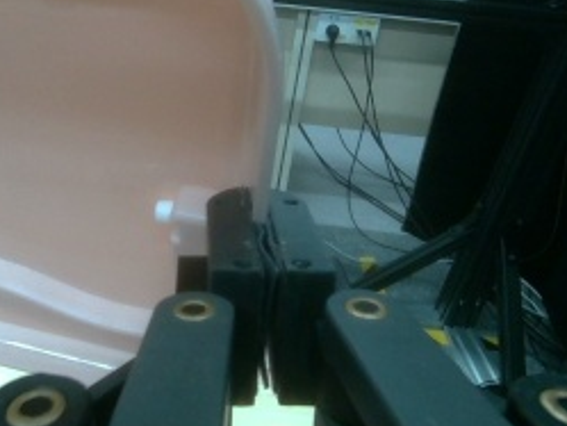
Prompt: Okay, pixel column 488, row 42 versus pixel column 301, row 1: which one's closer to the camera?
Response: pixel column 301, row 1

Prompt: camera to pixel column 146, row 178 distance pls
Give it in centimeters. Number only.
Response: 17

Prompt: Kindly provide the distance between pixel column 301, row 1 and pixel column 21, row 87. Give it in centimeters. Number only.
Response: 87

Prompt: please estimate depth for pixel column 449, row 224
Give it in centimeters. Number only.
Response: 136

